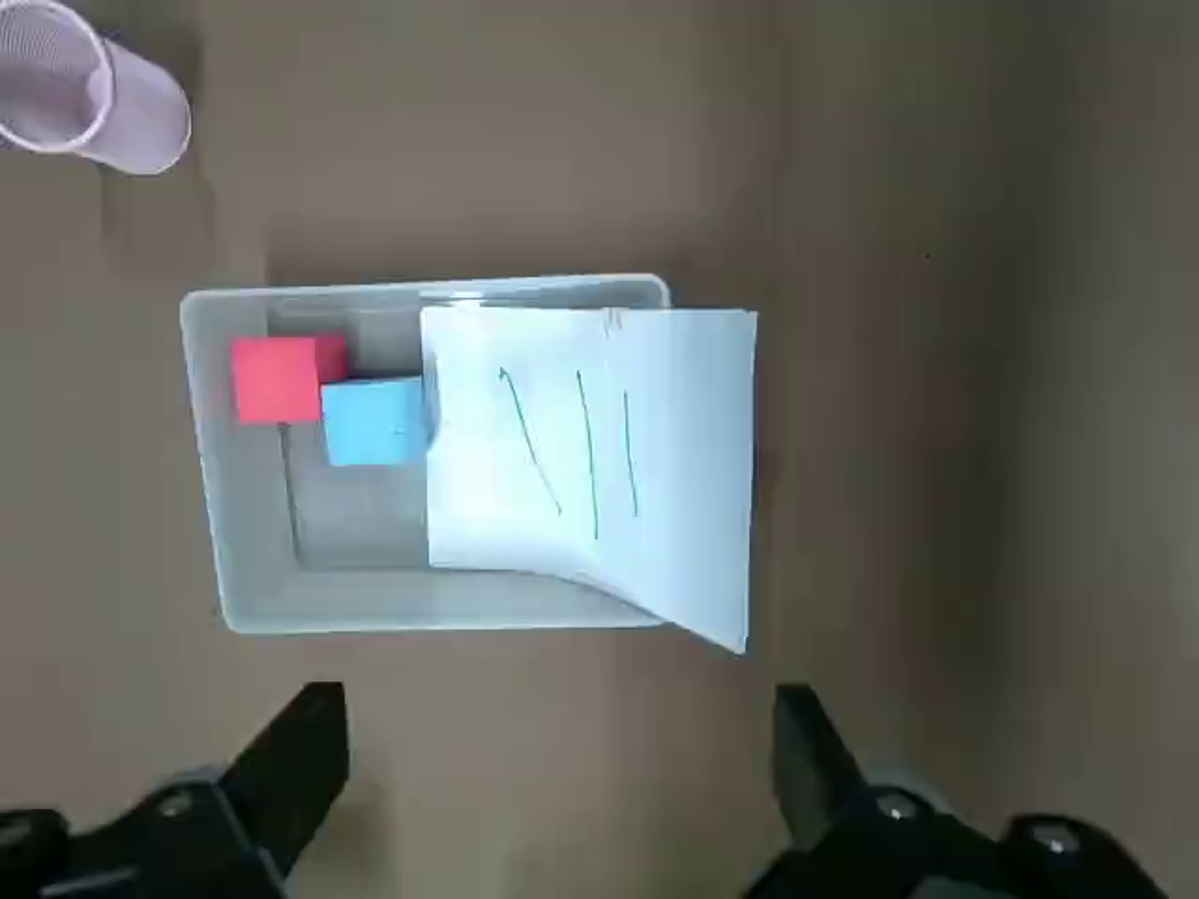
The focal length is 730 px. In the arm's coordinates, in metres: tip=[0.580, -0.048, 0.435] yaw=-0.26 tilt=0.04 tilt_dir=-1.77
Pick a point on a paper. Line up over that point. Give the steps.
Paper: pixel (592, 450)
Spot straight below the gripper: (599, 435)
Error right in the image ≈ -0.006 m
Error up in the image ≈ -0.014 m
Image right, in the arm's axes = (cos(yaw), sin(yaw)) = (cos(-0.26), sin(-0.26)) = (0.966, -0.257)
Image up, in the arm's axes = (-sin(yaw), cos(yaw)) = (0.257, 0.966)
Move = error right × image right + error up × image up = -0.006 × (0.966, -0.257) + (-0.014) × (0.257, 0.966) = (-0.009, -0.012) m
New position = tip + move = (0.580, -0.048) + (-0.009, -0.012) = (0.571, -0.060) m
Distance to move = √((-0.009)² + (-0.012)²) = 0.015 m
Lined up before moving (within 0.02 m)? 0.015 < 0.02, so yes
